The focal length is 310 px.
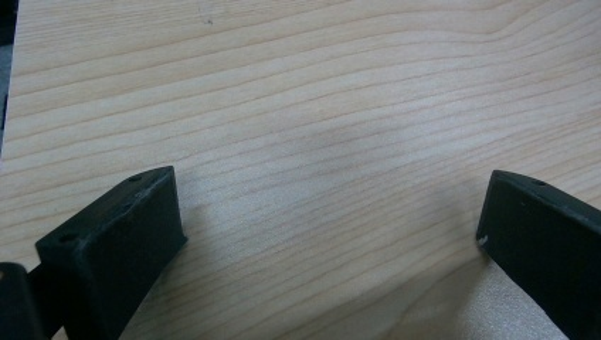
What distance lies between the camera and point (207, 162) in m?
0.106

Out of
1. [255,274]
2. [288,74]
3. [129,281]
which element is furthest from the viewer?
[288,74]

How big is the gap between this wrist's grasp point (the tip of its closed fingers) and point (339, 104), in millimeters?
33

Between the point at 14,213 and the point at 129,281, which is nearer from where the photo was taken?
the point at 129,281

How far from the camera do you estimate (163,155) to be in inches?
4.22

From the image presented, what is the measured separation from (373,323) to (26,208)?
11.4 centimetres

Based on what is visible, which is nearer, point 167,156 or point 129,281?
point 129,281

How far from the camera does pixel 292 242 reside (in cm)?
9.3

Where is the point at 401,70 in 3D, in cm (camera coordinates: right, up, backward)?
(4.0, 4.0, -12.2)

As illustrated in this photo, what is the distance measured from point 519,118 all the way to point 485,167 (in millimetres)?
39

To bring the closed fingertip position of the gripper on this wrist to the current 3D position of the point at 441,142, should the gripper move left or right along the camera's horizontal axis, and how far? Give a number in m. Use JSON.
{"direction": "right", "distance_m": 0.040}

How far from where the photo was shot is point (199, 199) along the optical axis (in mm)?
93

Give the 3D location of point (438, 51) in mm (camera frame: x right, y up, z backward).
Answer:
(57, 49, -126)

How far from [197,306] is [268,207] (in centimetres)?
3.5

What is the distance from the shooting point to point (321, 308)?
0.085 meters

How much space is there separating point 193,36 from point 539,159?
13.8 cm

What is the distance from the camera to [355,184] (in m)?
0.101

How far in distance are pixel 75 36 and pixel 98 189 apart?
2.95 inches

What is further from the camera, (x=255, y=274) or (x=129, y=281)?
(x=255, y=274)

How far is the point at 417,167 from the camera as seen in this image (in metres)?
0.104

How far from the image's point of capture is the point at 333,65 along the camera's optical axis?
12.3 cm

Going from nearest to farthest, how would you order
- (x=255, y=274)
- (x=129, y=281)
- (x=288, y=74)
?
(x=129, y=281), (x=255, y=274), (x=288, y=74)

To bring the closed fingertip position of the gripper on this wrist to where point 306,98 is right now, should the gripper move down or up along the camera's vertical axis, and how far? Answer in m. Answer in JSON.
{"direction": "up", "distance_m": 0.035}

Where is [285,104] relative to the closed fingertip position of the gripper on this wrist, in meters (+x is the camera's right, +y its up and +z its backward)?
(-0.015, 0.032, -0.002)

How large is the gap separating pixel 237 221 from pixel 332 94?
5.9cm

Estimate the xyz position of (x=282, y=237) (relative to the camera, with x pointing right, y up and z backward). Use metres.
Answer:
(-0.005, -0.020, -0.094)

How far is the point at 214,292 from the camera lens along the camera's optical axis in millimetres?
88
